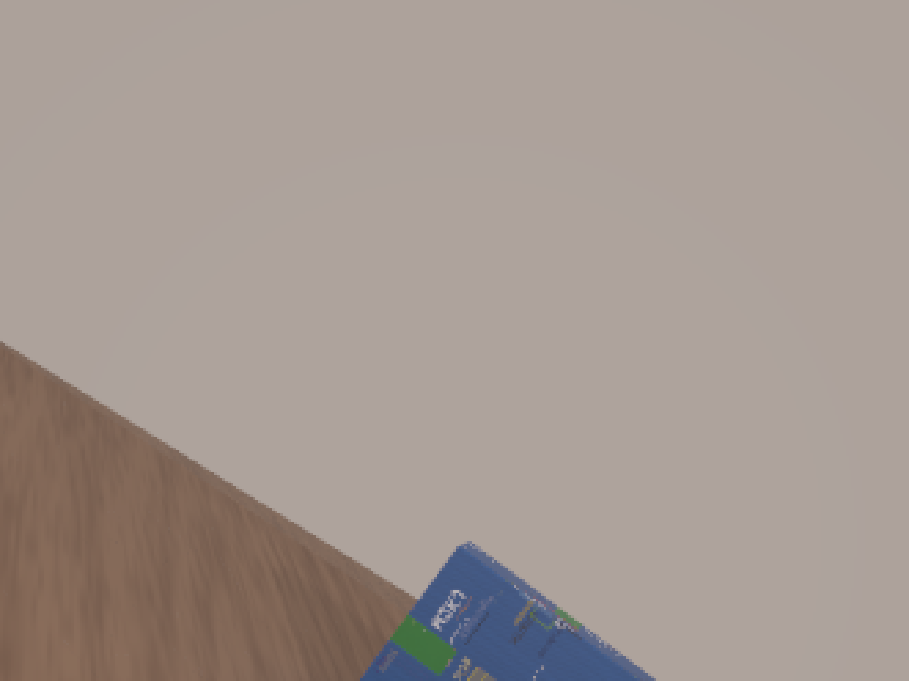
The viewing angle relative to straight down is 88 degrees.
